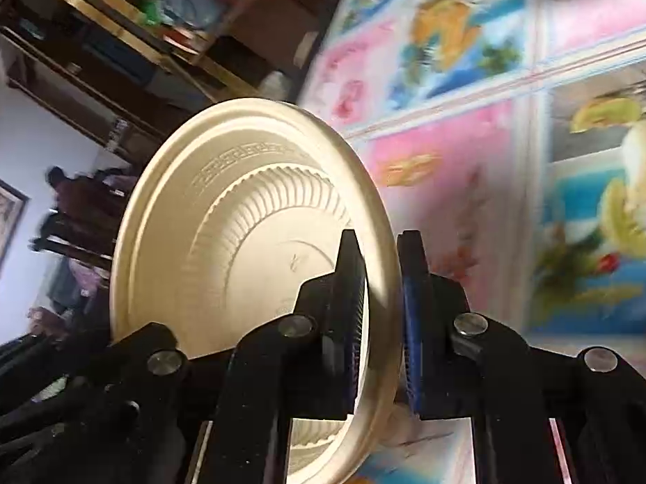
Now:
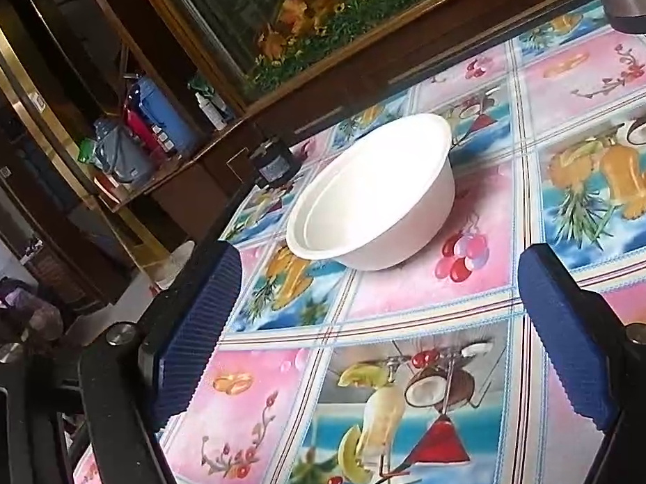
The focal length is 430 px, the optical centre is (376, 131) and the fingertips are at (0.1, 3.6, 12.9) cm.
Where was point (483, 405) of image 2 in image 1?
out of view
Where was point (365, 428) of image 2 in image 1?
[632, 178]
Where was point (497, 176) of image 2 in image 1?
out of view
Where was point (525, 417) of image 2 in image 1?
out of view
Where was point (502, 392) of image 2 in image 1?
out of view
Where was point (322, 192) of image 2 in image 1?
out of view
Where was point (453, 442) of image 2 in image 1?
out of view
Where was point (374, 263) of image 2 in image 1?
out of view
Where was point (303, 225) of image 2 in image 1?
out of view
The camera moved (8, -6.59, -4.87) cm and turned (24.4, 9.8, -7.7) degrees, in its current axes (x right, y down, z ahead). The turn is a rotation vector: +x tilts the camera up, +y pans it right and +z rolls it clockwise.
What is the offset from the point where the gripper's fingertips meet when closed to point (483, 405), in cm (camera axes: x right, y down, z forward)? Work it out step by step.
Match in image 1: out of view, so can't triangulate
Depth by eye: about 17.3 cm
Right of the camera: about 5.2 cm
Down from the camera: about 13.3 cm
Offset = (right, down, depth) - fingertips = (5.2, 13.3, 17.3) - (0.1, 3.6, 12.9) = (5.1, 9.7, 4.4) cm
If I closed now, would that point be between the fingertips? no
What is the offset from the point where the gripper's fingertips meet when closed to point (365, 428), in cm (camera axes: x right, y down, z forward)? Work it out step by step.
Match in image 1: (632, 178)
Lens distortion: too large to triangulate
Depth by eye: about 19.8 cm
Right of the camera: about -0.6 cm
Down from the camera: about 16.5 cm
Offset = (right, down, depth) - fingertips = (-0.6, 16.5, 19.8) - (0.1, 3.6, 12.9) = (-0.7, 12.9, 6.9) cm
If I closed now, would that point be between the fingertips? no
